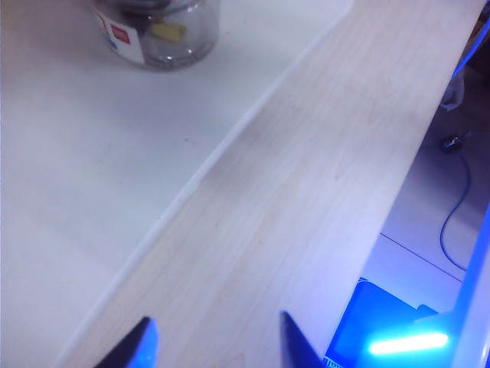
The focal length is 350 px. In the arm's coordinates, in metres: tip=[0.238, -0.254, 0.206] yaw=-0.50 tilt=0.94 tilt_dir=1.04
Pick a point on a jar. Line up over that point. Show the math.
Jar: at (167, 34)
Where the gripper would land: (224, 338)
Offset right in the picture ≈ -0.052 m
Offset up in the picture ≈ 0.203 m
Picture right, in the arm's axes = (cos(yaw), sin(yaw)) = (cos(-0.50), sin(-0.50)) = (0.878, -0.479)
Picture up, in the arm's axes = (-sin(yaw), cos(yaw)) = (0.479, 0.878)
Move = offset right × picture right + offset up × picture up = -0.052 × (0.878, -0.479) + 0.203 × (0.479, 0.878) = (0.052, 0.203) m
New position = tip + move = (0.238, -0.254) + (0.052, 0.203) = (0.290, -0.051) m
Distance to move = √(0.052² + 0.203²) = 0.210 m
Already lined up (within 0.02 m)? 0.210 ≥ 0.02, so no
